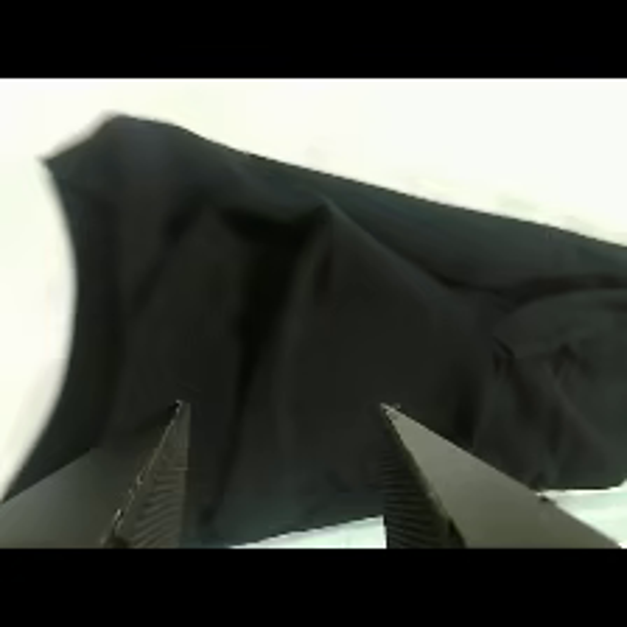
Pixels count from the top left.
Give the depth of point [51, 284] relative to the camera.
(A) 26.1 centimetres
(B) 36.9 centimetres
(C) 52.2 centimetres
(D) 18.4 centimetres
(A)
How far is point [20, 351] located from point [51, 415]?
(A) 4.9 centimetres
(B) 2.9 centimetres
(B)
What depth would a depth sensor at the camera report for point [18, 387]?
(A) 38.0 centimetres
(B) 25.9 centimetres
(B)
